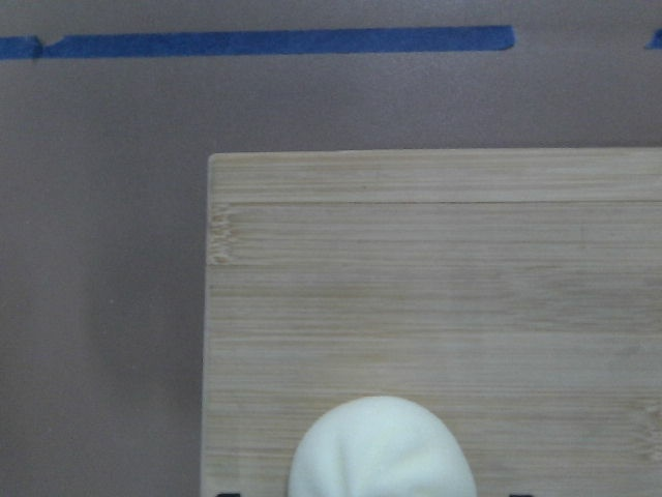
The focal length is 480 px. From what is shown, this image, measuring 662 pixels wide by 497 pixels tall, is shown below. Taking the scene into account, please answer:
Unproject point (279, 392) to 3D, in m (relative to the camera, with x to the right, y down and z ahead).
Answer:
(-0.019, 0.052, 0.169)

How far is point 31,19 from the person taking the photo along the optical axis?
200mm

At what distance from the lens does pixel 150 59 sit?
197mm

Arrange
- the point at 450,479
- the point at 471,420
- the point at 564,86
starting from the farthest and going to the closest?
the point at 564,86 > the point at 471,420 > the point at 450,479

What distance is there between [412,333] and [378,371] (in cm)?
1.8

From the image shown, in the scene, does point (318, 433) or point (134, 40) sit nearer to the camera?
point (318, 433)

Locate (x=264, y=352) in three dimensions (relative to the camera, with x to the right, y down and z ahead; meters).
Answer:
(-0.024, 0.038, 0.170)

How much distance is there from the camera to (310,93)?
7.60 inches

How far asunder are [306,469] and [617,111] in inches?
6.89

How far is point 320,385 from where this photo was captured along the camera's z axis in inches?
6.65

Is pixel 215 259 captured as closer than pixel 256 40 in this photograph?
Yes

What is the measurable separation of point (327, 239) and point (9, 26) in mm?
164

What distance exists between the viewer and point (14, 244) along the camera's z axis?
195mm

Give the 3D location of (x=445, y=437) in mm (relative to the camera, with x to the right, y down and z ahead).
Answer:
(36, 61, 153)

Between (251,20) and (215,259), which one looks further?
(251,20)

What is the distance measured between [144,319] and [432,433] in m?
0.117

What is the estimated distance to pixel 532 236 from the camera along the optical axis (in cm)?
16.9

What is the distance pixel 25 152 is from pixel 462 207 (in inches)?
6.98

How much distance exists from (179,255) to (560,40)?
6.85 inches

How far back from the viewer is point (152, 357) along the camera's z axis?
0.620ft

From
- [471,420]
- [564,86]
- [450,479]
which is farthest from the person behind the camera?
[564,86]

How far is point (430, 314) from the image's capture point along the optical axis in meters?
0.169

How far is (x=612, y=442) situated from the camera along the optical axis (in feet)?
0.536
